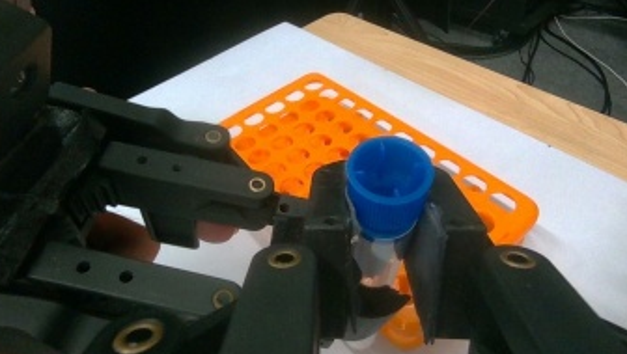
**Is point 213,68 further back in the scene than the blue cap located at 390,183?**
yep

